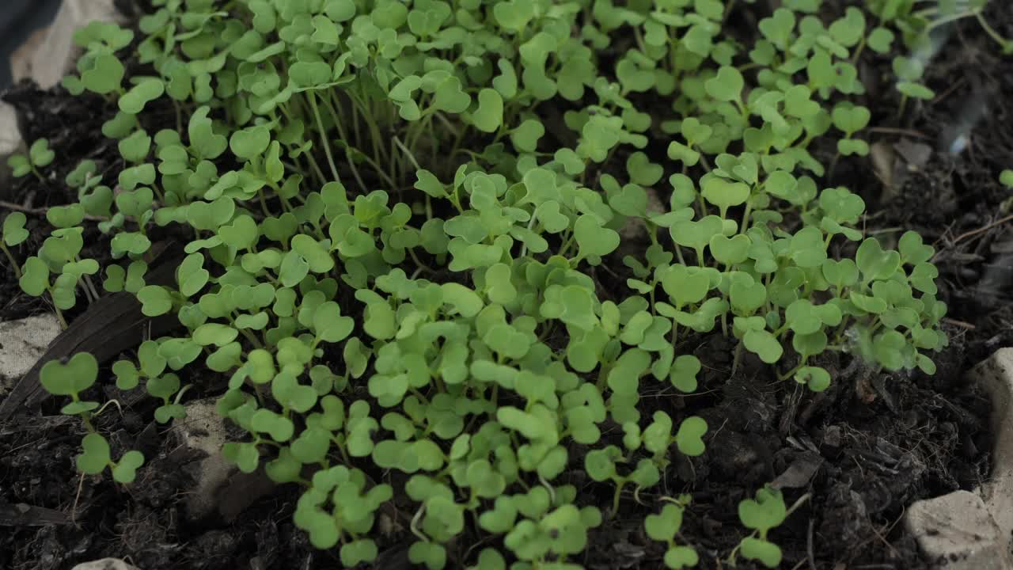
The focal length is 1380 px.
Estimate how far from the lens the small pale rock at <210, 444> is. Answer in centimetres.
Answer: Approximately 38.6 centimeters.
